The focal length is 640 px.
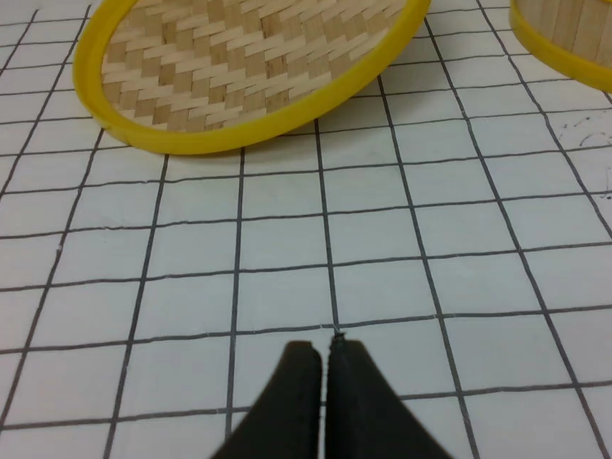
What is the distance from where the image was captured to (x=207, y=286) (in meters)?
0.319

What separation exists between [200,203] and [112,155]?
0.080 meters

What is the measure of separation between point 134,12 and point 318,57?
168 mm

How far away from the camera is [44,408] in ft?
0.899

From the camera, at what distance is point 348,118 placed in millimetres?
421

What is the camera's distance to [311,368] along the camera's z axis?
10.2 centimetres

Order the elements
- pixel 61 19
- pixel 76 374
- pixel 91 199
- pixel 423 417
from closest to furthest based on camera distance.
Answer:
pixel 423 417 < pixel 76 374 < pixel 91 199 < pixel 61 19

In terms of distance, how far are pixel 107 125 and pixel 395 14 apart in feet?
0.635

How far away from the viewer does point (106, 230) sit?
355 mm

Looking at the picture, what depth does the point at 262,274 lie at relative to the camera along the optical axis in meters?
0.323

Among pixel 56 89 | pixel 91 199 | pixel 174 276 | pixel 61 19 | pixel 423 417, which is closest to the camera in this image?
pixel 423 417

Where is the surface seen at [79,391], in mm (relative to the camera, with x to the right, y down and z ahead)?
(-97, 70, 280)

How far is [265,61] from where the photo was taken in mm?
447

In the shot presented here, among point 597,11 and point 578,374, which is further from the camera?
point 597,11

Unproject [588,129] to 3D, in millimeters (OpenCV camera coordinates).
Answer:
(172, -61, 394)

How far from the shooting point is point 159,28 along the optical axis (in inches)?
19.37

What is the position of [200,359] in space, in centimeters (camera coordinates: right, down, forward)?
(-4.7, 5.8, 28.7)

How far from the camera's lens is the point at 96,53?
0.464 m

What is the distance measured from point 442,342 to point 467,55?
26.3cm

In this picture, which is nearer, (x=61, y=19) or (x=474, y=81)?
(x=474, y=81)

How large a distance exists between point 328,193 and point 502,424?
16.2cm

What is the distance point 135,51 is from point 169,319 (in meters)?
0.251

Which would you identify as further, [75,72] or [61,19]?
[61,19]
